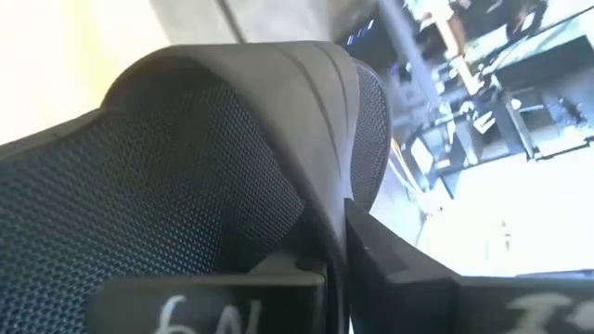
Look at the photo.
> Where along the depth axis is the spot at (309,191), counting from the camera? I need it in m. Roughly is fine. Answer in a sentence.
From where the picture was taken, the spot at (309,191) is about 0.08 meters away.
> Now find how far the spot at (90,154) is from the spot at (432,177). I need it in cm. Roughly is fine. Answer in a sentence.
A straight line from the spot at (432,177) to the spot at (90,154) would be 336 centimeters long.
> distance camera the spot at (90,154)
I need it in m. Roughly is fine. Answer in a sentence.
Along the camera's viewing axis, the spot at (90,154) is 0.09 meters out.
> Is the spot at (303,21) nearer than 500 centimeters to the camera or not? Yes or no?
Yes.
